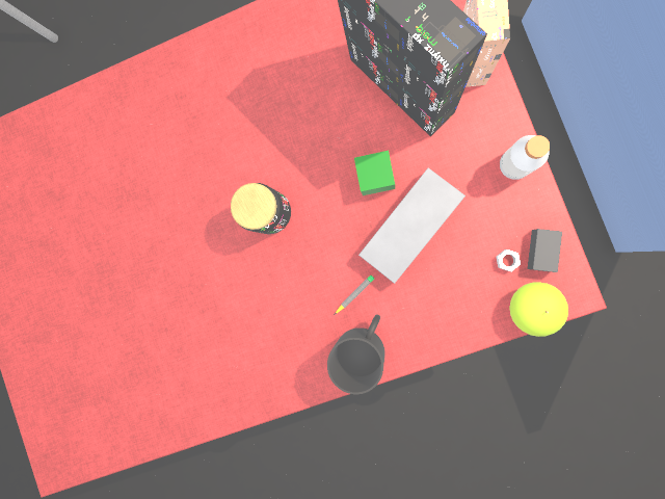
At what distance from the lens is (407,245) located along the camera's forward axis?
82.6 centimetres

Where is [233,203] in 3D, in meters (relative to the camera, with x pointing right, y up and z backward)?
(-0.155, 0.072, -0.787)

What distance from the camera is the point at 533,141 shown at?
28.23 inches

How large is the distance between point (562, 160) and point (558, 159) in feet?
0.039

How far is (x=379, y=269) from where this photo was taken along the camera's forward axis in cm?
83.0

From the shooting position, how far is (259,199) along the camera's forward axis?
783 millimetres

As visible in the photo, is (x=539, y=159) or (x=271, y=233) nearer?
(x=539, y=159)

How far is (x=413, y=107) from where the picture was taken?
2.647ft

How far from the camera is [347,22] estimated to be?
0.722m

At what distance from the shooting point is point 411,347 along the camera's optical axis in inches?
34.07

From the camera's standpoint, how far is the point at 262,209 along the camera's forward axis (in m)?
0.782

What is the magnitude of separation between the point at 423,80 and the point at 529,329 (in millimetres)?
403

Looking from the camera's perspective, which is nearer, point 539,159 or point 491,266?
point 539,159

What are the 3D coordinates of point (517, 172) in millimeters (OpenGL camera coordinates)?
(284, 119, -790)

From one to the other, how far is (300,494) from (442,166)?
118.4 centimetres

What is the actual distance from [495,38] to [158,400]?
2.634 feet

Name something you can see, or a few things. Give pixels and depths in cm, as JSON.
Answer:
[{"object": "pen", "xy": [354, 293], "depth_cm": 86.9}, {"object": "mug", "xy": [357, 360], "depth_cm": 87.2}, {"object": "bottle", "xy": [525, 156], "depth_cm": 73.8}, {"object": "box", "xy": [496, 40], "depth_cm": 67.9}]
